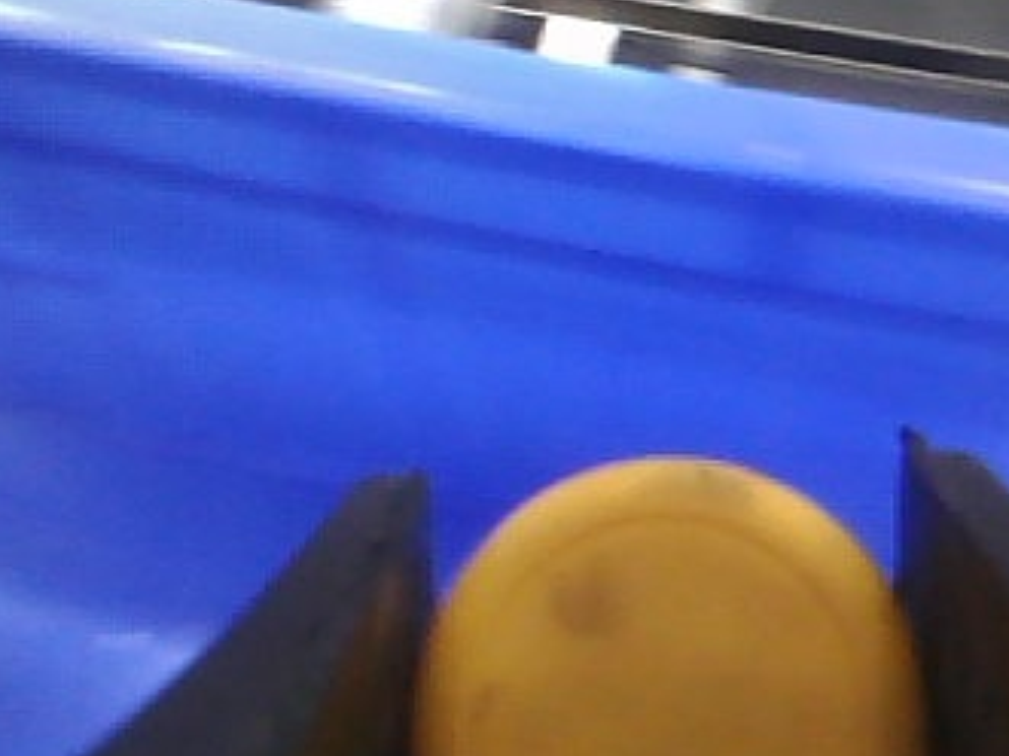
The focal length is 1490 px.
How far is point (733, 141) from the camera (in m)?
0.204
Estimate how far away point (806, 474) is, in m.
0.269
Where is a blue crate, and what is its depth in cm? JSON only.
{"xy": [74, 269], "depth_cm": 28.6}
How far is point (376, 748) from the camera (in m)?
0.092
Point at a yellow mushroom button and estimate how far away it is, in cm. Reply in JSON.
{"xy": [669, 711], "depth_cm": 10.1}
